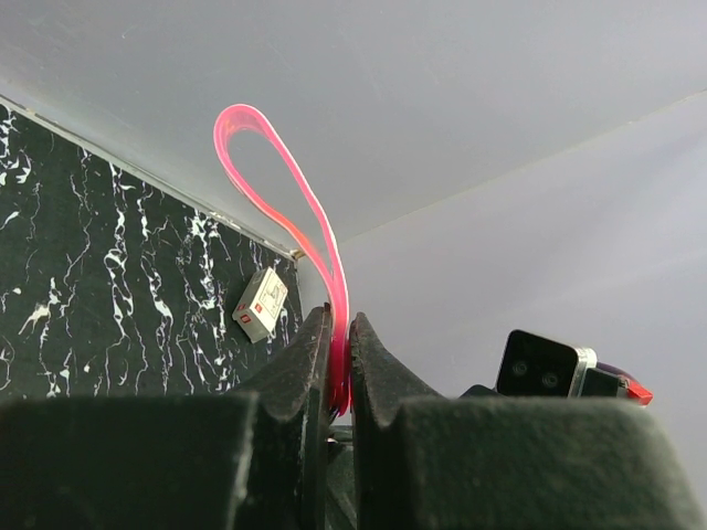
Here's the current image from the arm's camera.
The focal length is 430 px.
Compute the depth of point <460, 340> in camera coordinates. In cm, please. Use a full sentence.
The camera's distance to point <460, 340> comes out to 71.0 cm.
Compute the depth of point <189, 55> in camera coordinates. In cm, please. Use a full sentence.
The camera's distance to point <189, 55> comes out to 46.6 cm.
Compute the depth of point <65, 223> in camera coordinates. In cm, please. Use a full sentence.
The camera's distance to point <65, 223> comes out to 43.6 cm.
